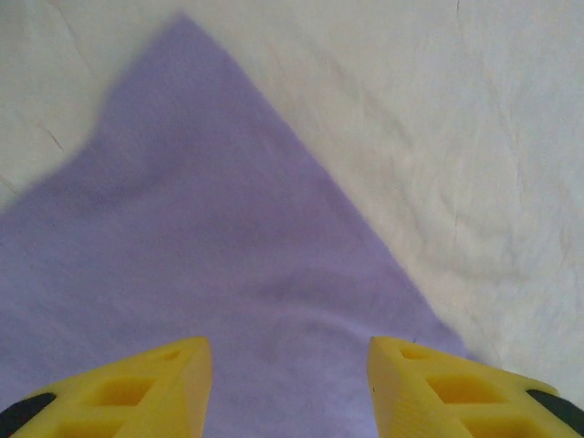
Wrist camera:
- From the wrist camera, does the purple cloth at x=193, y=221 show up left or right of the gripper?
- Left, I think.
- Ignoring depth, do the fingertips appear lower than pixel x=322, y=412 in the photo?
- No.
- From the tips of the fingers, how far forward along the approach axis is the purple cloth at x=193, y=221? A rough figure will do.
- 7 centimetres along the approach axis.
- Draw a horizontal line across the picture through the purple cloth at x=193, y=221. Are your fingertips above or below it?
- The fingertips appear below the purple cloth at x=193, y=221 in the picture.
